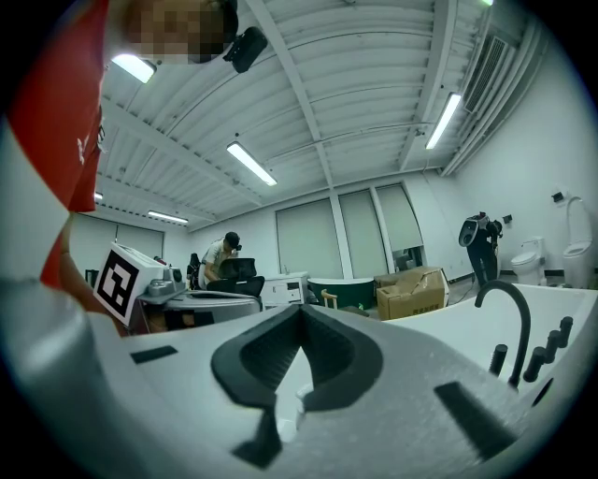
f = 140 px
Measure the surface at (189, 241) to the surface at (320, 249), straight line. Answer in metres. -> about 5.14 meters
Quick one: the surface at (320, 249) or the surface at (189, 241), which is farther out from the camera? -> the surface at (189, 241)
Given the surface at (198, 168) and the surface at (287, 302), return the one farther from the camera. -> the surface at (287, 302)
